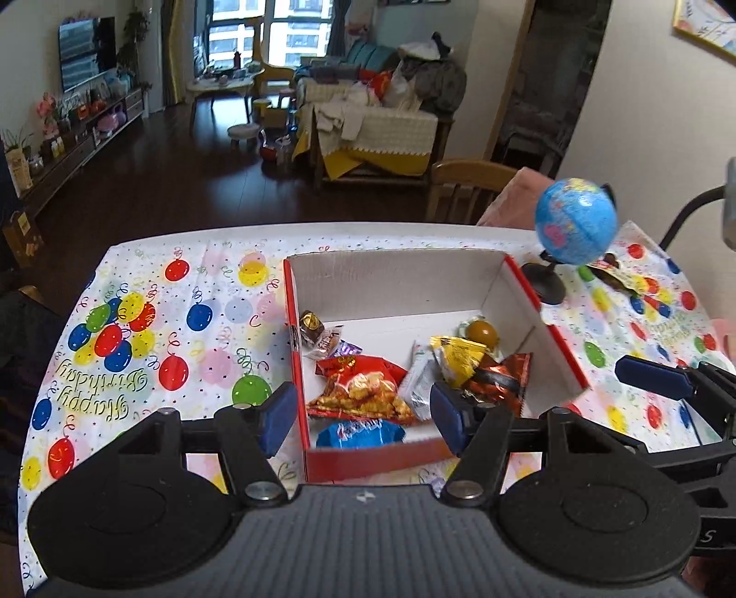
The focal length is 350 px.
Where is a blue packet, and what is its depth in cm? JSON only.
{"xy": [361, 434], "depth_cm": 28.0}
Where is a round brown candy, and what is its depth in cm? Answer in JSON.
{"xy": [483, 332], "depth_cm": 41.4}
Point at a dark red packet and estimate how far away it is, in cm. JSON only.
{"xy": [502, 377], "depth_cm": 34.1}
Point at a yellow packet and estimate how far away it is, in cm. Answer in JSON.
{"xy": [456, 356], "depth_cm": 33.5}
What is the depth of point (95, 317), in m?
0.377
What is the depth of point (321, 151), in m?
1.779
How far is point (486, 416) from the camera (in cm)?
9.2
